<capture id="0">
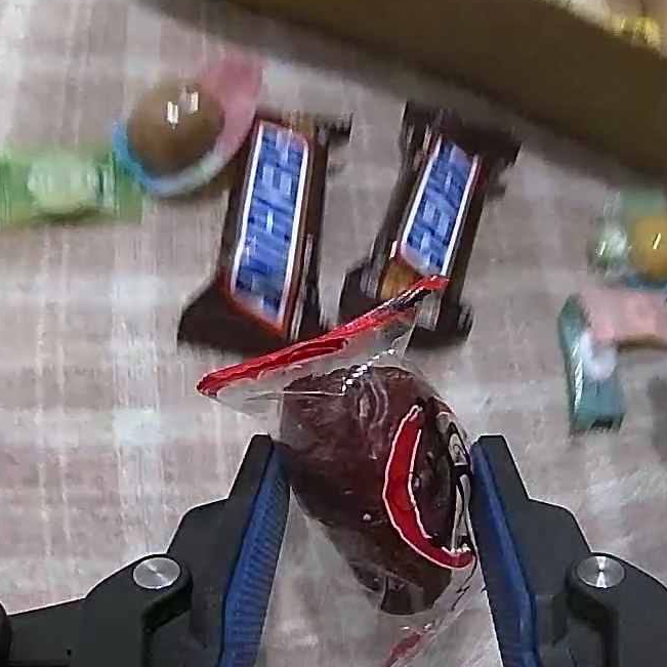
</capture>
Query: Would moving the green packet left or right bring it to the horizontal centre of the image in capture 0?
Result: right
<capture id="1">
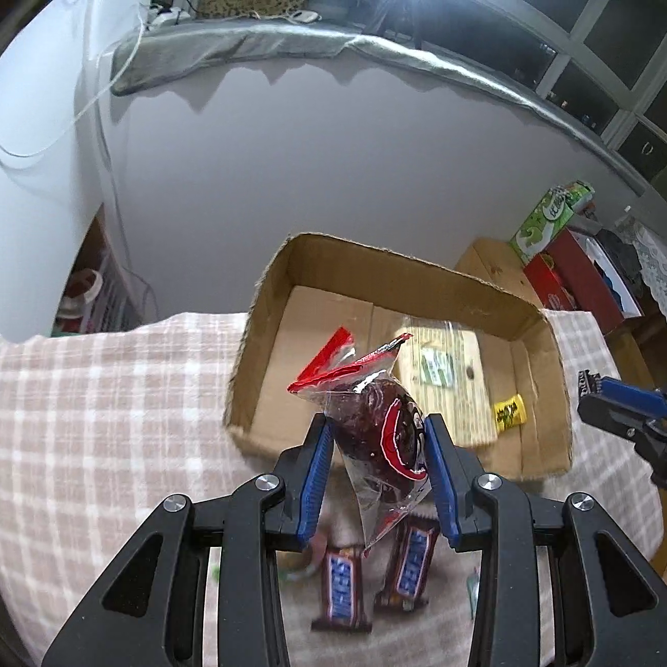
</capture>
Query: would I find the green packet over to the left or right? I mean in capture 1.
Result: right
